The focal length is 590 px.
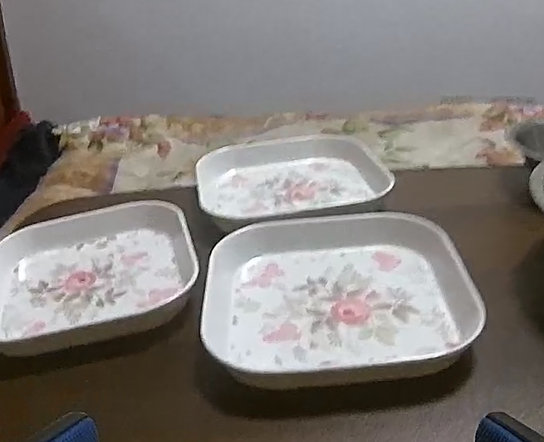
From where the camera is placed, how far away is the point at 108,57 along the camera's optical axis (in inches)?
86.46

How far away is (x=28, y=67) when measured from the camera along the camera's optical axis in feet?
7.263

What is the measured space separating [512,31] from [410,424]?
2.215 meters

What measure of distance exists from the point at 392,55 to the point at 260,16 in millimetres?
522

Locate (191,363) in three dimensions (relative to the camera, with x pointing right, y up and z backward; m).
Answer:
(-0.044, -0.076, -0.309)

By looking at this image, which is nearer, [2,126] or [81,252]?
[81,252]

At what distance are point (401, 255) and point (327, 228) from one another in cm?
5.2

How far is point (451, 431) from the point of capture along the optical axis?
0.248 metres

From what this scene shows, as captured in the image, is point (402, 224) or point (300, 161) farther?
point (300, 161)

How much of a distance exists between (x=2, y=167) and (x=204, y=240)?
0.984 metres

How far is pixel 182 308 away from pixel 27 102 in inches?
87.25

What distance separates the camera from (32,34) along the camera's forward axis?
215.4 centimetres

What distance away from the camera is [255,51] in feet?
7.158

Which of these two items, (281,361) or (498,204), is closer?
(281,361)

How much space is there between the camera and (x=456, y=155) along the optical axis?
1.247 m

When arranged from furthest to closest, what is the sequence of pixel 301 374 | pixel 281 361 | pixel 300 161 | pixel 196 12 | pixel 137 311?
pixel 196 12 > pixel 300 161 > pixel 137 311 > pixel 281 361 > pixel 301 374

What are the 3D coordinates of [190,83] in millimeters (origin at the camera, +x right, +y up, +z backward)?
(-317, 538, -2239)

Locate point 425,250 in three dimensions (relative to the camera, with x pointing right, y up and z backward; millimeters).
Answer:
(100, -18, -373)

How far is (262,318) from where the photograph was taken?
33.3cm

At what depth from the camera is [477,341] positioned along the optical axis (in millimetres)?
304

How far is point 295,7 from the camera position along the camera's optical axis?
210.8 cm

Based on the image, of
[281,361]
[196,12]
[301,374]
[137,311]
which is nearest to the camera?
[301,374]

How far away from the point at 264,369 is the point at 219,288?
83 mm
